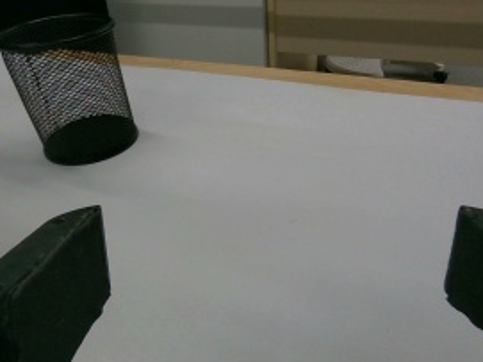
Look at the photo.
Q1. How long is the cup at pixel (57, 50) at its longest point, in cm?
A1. 12.5cm

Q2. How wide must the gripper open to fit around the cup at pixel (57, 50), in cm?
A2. 7.6cm

